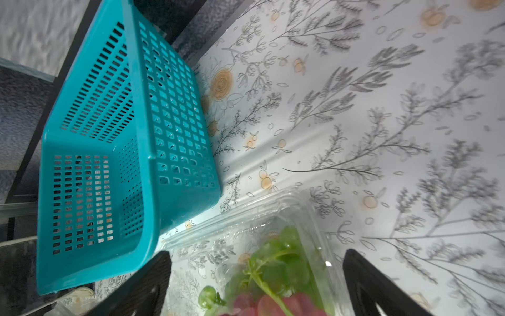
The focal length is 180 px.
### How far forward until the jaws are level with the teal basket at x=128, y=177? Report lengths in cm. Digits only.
23.7

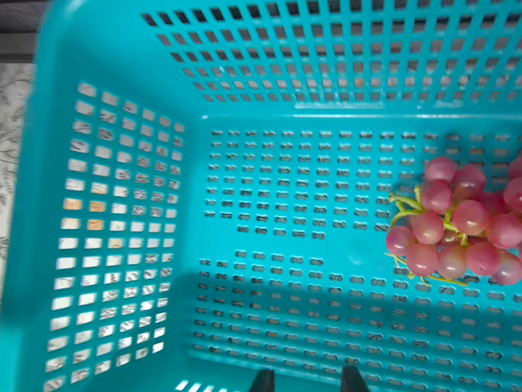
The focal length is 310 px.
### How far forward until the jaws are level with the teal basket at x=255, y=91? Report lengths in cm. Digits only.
17.4

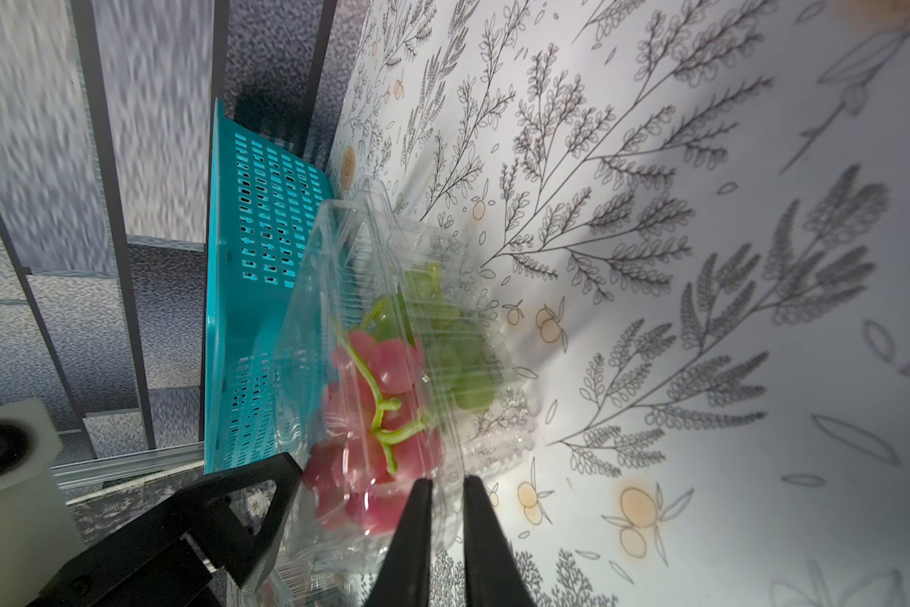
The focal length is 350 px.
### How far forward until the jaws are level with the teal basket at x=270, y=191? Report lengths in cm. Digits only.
23.0

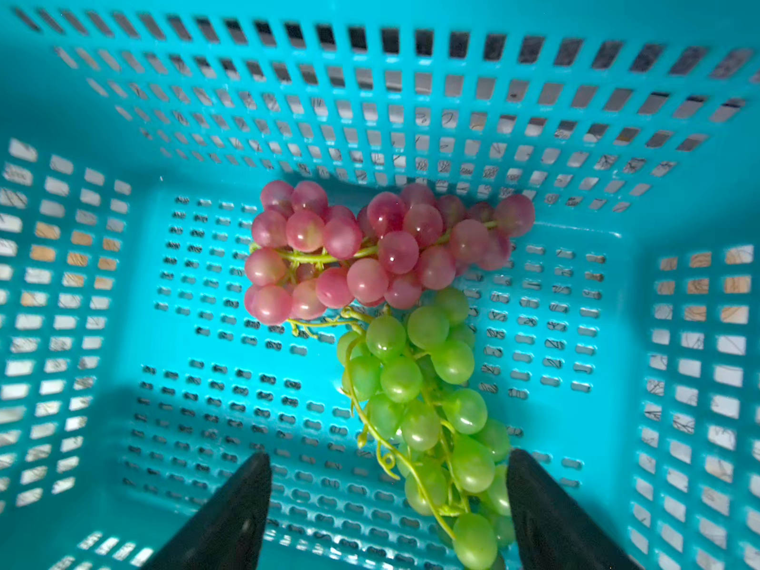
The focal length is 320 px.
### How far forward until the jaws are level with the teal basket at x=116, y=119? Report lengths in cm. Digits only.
11.0

